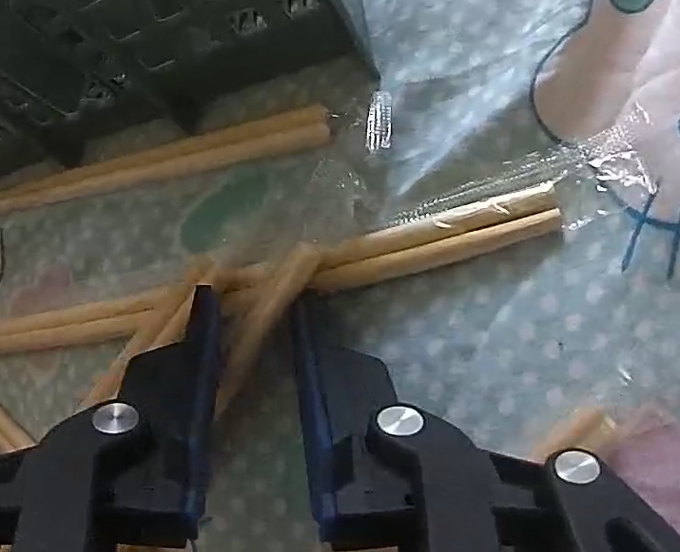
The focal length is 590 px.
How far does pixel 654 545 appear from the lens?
0.061 metres

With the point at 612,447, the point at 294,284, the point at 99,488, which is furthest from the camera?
the point at 294,284

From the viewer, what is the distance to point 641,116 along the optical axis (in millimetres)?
109

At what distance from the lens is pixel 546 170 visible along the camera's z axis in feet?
0.379

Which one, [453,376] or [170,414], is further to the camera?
[453,376]

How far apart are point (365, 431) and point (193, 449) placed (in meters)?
0.025

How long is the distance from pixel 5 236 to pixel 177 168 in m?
0.075

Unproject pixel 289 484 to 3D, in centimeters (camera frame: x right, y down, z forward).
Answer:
(-0.9, 4.5, 11.9)

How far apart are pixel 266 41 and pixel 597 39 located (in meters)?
0.082

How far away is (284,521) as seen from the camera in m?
0.116

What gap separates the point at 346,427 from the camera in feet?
0.283

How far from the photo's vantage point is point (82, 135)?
17.1cm

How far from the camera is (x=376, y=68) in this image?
14.1 centimetres

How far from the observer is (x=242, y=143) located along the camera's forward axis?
0.479ft

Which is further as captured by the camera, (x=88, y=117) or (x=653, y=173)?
(x=88, y=117)

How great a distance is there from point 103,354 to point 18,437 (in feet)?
0.132

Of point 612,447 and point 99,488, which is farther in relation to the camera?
point 612,447

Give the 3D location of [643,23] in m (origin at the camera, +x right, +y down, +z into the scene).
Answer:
(0.072, -0.053, 0.112)

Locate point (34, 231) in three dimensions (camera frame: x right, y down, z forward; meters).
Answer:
(-0.098, -0.012, 0.171)

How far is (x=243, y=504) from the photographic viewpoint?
121mm

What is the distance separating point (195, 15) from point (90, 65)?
0.116ft

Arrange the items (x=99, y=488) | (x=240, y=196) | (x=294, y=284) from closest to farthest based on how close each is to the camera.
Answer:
(x=99, y=488)
(x=294, y=284)
(x=240, y=196)
